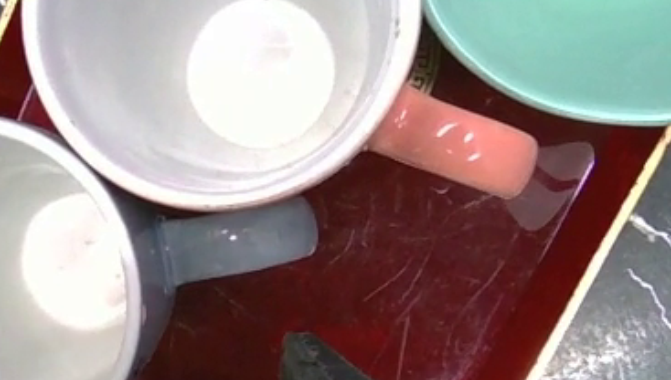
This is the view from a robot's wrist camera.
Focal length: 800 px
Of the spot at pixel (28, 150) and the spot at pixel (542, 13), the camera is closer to the spot at pixel (28, 150).
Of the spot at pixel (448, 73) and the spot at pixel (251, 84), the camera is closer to the spot at pixel (251, 84).
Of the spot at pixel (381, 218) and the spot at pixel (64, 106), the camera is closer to the spot at pixel (64, 106).
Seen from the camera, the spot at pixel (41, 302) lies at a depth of 16.5 centimetres.
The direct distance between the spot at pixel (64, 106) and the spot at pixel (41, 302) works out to 5.3 centimetres.
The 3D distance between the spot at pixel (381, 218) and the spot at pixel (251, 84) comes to 7.9 centimetres.
